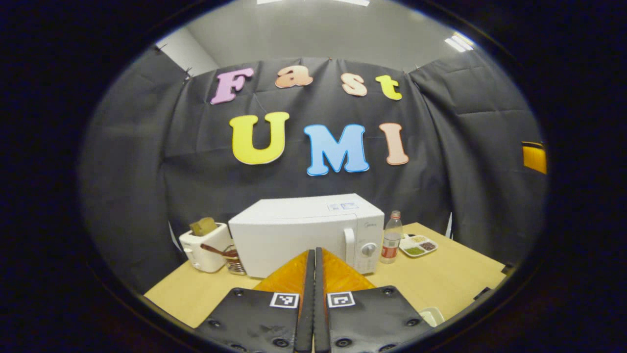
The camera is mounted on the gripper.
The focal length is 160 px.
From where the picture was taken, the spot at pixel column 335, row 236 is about 39.0 centimeters away.
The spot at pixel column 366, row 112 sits 87.4 centimeters from the camera.
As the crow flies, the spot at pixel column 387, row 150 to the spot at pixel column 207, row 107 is 122.9 centimeters.
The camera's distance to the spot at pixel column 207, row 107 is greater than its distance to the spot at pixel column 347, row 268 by 65.6 centimeters.
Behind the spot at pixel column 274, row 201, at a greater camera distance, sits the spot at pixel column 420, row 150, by 28.1 centimeters.
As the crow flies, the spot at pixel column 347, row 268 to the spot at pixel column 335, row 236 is 30.0 centimeters.
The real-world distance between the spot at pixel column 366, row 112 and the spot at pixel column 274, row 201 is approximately 81.3 centimeters.
